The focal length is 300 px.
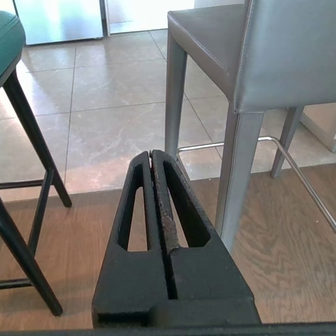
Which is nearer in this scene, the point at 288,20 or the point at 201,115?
the point at 288,20

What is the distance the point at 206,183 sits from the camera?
3.673 feet

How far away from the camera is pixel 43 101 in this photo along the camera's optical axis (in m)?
1.602

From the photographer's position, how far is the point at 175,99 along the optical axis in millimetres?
834

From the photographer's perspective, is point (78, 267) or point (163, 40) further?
point (163, 40)

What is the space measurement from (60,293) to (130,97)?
112.6cm

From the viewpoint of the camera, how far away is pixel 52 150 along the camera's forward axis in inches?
49.67

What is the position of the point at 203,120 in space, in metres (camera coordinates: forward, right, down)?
(1.460, 0.165, -0.225)

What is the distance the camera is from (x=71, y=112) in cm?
151.2

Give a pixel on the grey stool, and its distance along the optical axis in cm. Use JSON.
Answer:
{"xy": [317, 50], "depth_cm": 39.9}

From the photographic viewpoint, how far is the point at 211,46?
51.2 centimetres

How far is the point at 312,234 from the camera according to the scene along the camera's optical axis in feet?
3.156

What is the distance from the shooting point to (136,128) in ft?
4.582

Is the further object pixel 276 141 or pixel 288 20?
pixel 276 141

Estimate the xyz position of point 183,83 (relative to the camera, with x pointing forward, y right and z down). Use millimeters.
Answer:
(808, 38, -223)

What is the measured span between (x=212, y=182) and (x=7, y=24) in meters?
0.818

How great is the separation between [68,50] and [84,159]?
139.1 cm

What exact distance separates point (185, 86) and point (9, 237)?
1381 millimetres
